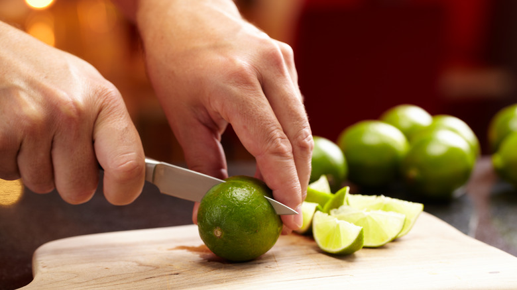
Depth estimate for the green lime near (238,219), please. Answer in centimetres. 43.9 cm
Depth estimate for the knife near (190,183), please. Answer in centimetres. 48.1 cm
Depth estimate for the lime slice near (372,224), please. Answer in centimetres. 48.8 cm
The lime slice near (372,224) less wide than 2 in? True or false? True
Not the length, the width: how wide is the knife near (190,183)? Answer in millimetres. 18 mm
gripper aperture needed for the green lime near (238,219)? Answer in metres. 0.050 m
